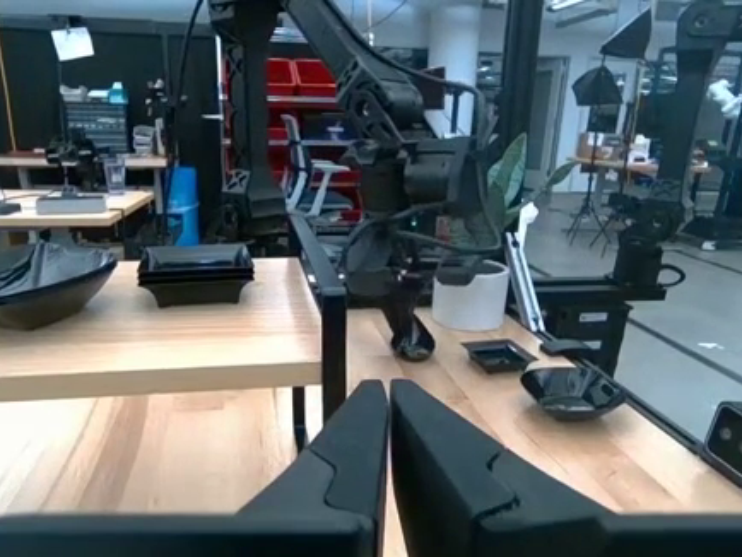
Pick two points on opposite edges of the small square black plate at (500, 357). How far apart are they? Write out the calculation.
True span: about 7.2 cm
Edge pixels: (469, 357), (534, 357)
Span in the image = 534 - 469 = 65 px
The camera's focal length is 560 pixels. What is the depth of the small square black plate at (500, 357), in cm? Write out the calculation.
Distance = focal length * true span / span in the image = 560 * 7.2 / 65 = 62.0 cm
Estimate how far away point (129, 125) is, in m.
3.792
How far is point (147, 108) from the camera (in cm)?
379.3
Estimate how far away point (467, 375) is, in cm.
58.5
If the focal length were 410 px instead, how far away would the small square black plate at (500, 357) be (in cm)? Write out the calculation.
Distance = focal length * true span / span in the image = 410 * 7.2 / 65 = 45.4 cm
